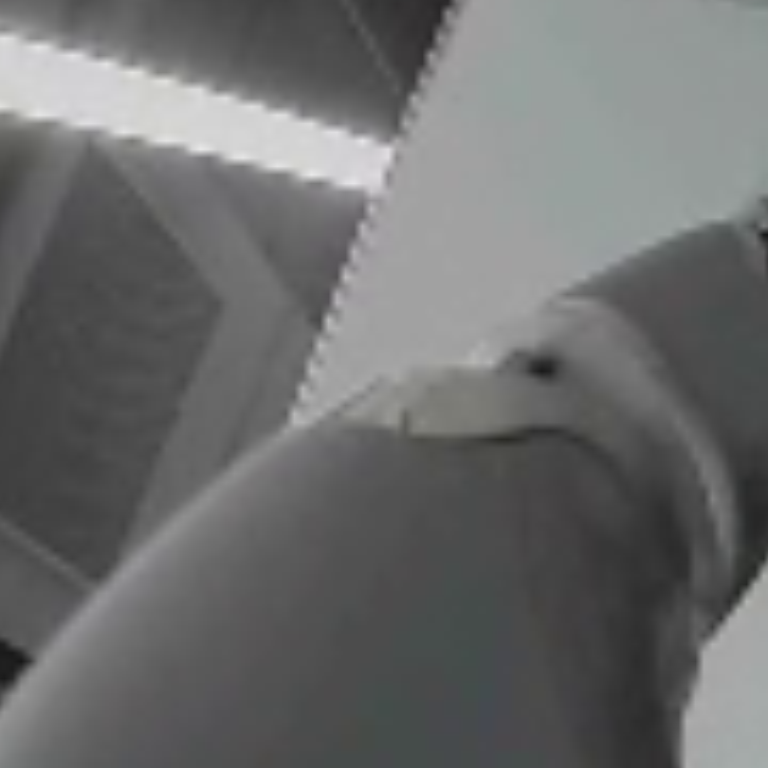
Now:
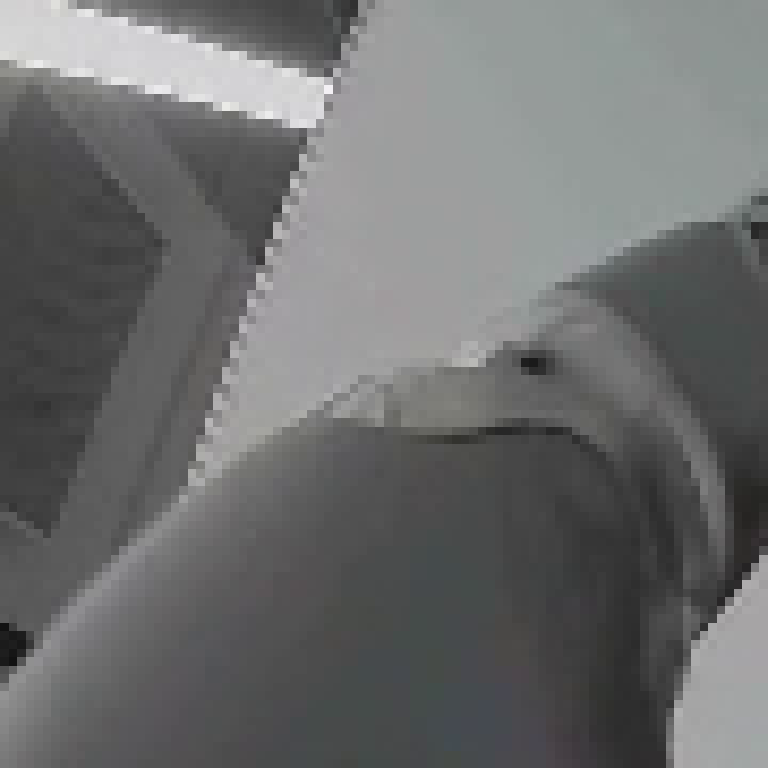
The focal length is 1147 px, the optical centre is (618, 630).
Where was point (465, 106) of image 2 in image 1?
[525, 179]
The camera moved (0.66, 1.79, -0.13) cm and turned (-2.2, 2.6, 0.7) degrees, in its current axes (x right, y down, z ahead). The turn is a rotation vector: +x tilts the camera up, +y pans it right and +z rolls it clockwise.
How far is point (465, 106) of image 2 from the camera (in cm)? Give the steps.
Match in image 1: (525, 179)
Lens distortion: too large to triangulate
Depth ≈ 131.5 cm
